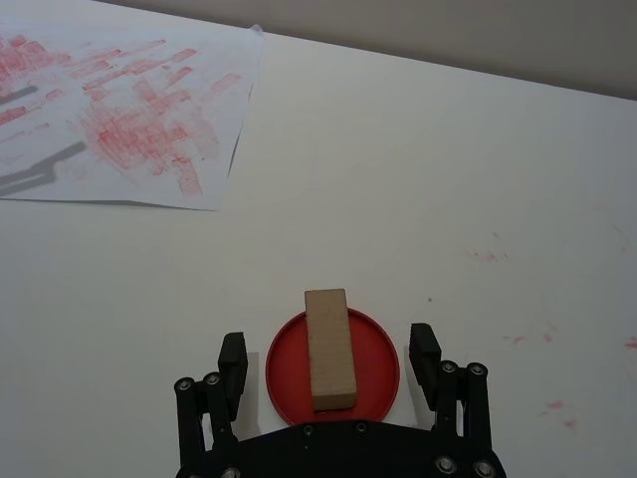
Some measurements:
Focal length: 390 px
1. How far does the camera sit from point (213,223)?
(1) 158 mm
(2) 243 mm
(3) 372 mm
(2)
2. Point (319,171) farther than point (33,443) by?
(1) 63 mm
(2) 89 mm
(3) 126 mm
(4) 44 mm
(2)
3. In terms of distance from the camera, by what margin does point (404,25) exceed point (447,380)?
(1) 99 mm
(2) 279 mm
(3) 166 mm
(3)
4. How far is point (241,87) from where the picture was taken?
(1) 309 mm
(2) 625 mm
(1)
5. Depth estimate for point (415,167), please.
(1) 265 mm
(2) 189 mm
(1)
6. Please give distance of point (213,223) from point (447,380).
(1) 162 mm
(2) 74 mm
(1)
7. How far does point (415,167) sit from point (241,87)?
(1) 152 mm
(2) 229 mm
(3) 345 mm
(4) 101 mm
(1)
